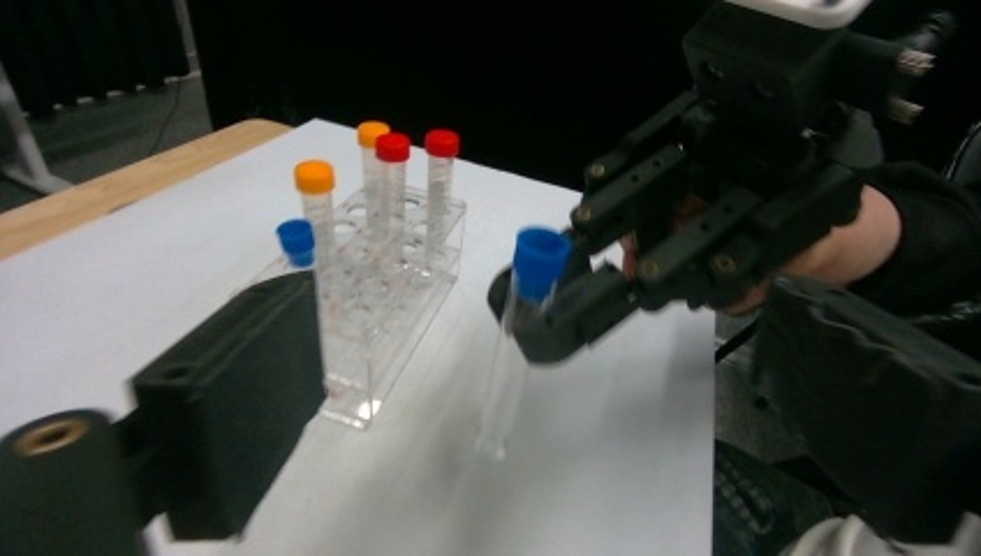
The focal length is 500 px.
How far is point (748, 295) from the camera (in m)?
0.17
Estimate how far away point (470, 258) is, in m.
0.44
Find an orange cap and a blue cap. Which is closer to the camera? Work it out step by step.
Orange cap: pixel (315, 170), depth ≈ 27.5 cm
Blue cap: pixel (542, 249), depth ≈ 15.6 cm
Comparison: 15.6 < 27.5
Answer: blue cap
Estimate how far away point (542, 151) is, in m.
1.02
